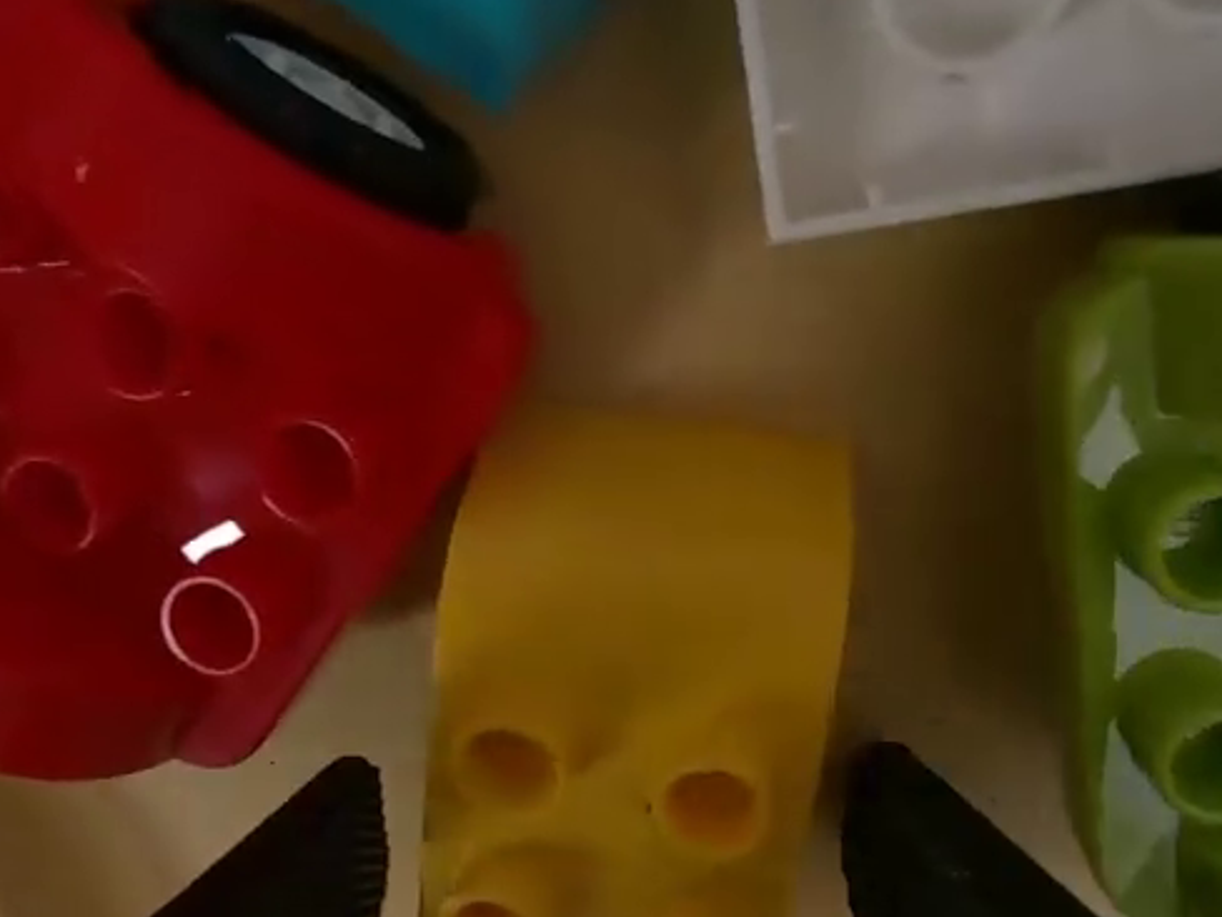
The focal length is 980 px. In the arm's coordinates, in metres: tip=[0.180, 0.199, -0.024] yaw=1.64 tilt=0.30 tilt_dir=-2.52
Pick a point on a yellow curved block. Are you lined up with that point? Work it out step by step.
Yellow curved block: at (642, 595)
Spot straight below the gripper: (617, 805)
Gap right in the image ≈ 0.004 m
Gap up in the image ≈ 0.027 m
Image right, in the arm's axes = (cos(yaw), sin(yaw)) = (cos(1.64), sin(1.64)) = (-0.069, 0.998)
Image up, in the arm's axes = (-sin(yaw), cos(yaw)) = (-0.998, -0.069)
Move = gap right × image right + gap up × image up = 0.004 × (-0.069, 0.998) + 0.027 × (-0.998, -0.069) = (-0.027, 0.002) m
Goal = tip + move = (0.180, 0.199) + (-0.027, 0.002) = (0.153, 0.201) m
Distance to move = √((-0.027)² + 0.002²) = 0.027 m
Lined up (within 0.02 m)? 0.027 ≥ 0.02, so no
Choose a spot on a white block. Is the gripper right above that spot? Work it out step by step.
White block: at (1042, 16)
Spot straight below the gripper: (617, 805)
Gap right in the image ≈ 0.029 m
Gap up in the image ≈ 0.066 m
Image right, in the arm's axes = (cos(yaw), sin(yaw)) = (cos(1.64), sin(1.64)) = (-0.069, 0.998)
Image up, in the arm's axes = (-sin(yaw), cos(yaw)) = (-0.998, -0.069)
Move = gap right × image right + gap up × image up = 0.029 × (-0.069, 0.998) + 0.066 × (-0.998, -0.069) = (-0.068, 0.024) m
Goal = tip + move = (0.180, 0.199) + (-0.068, 0.024) = (0.112, 0.223) m
Distance to move = √((-0.068)² + 0.024²) = 0.072 m
Lined up (within 0.02 m)? 0.072 ≥ 0.02, so no
